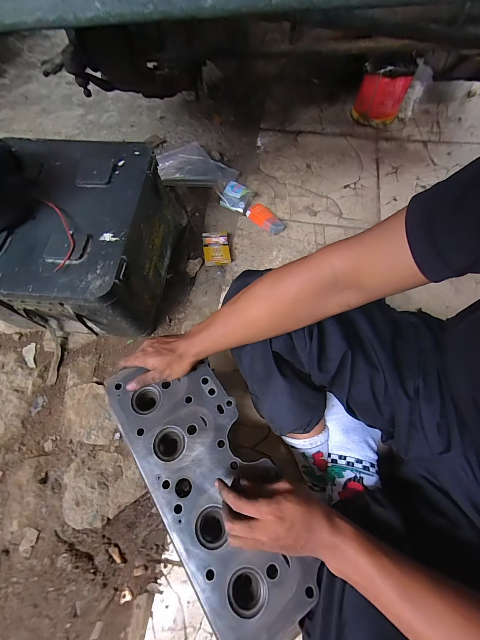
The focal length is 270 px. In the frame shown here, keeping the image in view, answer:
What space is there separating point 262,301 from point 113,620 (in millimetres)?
587

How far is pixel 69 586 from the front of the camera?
46.7 cm

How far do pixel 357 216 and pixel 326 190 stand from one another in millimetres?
146

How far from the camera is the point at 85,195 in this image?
0.536 meters

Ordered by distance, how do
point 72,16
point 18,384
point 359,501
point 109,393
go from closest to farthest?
1. point 72,16
2. point 359,501
3. point 109,393
4. point 18,384

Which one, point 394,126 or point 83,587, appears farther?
point 394,126

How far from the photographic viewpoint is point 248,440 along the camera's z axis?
1.818 ft

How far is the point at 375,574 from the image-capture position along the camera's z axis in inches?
11.62

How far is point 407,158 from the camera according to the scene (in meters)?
0.846

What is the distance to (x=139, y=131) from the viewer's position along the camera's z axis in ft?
3.265

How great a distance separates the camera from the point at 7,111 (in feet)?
3.528

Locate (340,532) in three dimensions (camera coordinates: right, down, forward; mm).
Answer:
(122, 259, 327)

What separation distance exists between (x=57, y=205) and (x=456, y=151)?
1103 millimetres

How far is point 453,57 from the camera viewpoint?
634 millimetres

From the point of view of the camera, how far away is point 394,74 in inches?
31.27

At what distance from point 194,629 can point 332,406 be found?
43.1cm

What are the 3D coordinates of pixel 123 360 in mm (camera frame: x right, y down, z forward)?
(-203, 69, 467)

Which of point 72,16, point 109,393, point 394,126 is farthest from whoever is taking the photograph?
point 394,126

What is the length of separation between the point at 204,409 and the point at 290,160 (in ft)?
2.678

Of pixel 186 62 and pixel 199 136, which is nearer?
pixel 186 62

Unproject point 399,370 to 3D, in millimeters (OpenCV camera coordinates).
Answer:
(240, 76, 406)

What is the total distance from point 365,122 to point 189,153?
0.606m
